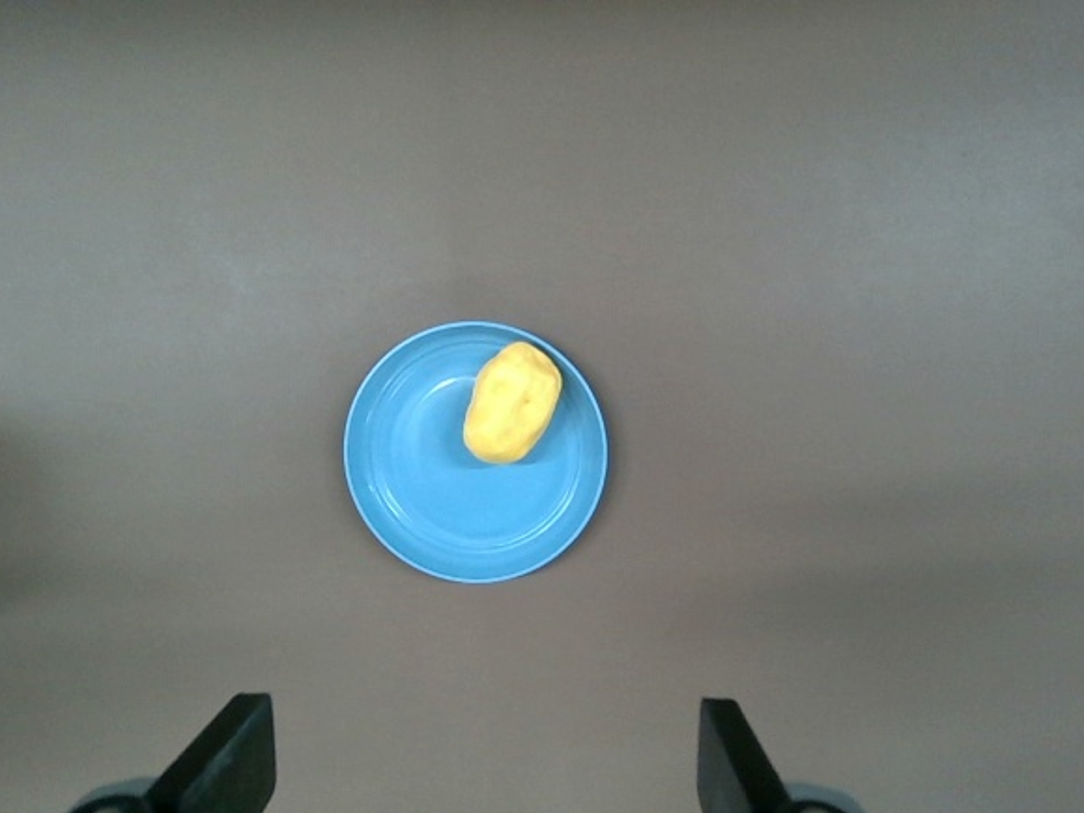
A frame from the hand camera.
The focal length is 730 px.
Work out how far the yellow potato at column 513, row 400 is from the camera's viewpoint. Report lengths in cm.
approximately 51.1 cm
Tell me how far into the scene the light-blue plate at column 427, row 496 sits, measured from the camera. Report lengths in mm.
approximately 567 mm
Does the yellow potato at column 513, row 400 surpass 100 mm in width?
nope
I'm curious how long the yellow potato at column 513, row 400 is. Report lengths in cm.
approximately 9.0 cm
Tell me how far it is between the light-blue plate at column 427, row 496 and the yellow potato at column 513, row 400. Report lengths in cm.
approximately 11.4 cm
